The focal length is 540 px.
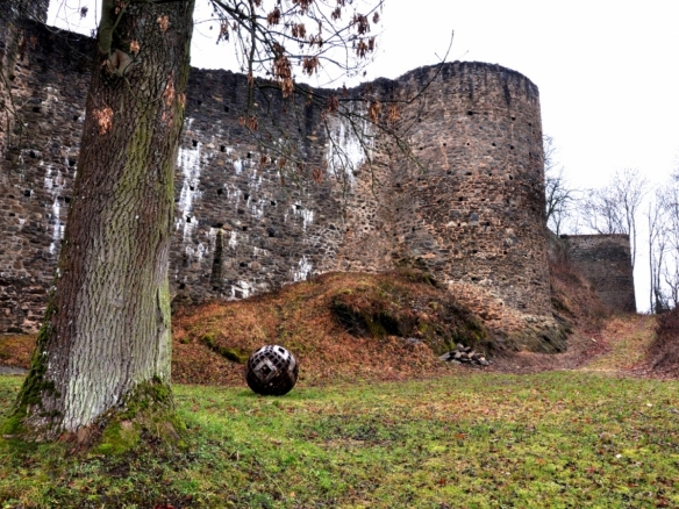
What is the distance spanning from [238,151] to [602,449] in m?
13.6

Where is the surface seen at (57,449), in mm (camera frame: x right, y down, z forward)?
(-2038, 1409, 3981)

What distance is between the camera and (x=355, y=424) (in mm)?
6642

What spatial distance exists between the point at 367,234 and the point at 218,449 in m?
13.9

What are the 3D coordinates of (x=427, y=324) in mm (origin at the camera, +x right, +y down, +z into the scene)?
(2357, 1887, 14466)

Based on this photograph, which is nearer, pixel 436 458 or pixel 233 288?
pixel 436 458

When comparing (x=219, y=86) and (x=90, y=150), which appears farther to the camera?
(x=219, y=86)

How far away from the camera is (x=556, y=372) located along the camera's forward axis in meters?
12.5

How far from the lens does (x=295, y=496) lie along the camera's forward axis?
415 cm

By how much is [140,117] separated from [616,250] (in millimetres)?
30796

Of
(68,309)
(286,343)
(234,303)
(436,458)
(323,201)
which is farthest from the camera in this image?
(323,201)

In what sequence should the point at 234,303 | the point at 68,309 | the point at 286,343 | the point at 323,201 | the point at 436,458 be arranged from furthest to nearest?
the point at 323,201, the point at 234,303, the point at 286,343, the point at 436,458, the point at 68,309

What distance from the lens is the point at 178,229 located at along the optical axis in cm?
1542

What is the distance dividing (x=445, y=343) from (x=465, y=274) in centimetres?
360

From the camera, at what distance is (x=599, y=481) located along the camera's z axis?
4.58 meters

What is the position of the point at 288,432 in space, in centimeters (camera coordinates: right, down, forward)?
(-56, 197, 601)

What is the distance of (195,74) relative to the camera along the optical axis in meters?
16.6

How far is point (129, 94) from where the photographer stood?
16.2 ft

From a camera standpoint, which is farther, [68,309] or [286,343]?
[286,343]

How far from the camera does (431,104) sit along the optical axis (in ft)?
61.7

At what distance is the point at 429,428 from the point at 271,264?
34.7 feet

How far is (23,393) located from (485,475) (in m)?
3.95

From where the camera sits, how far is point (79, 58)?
15.0m
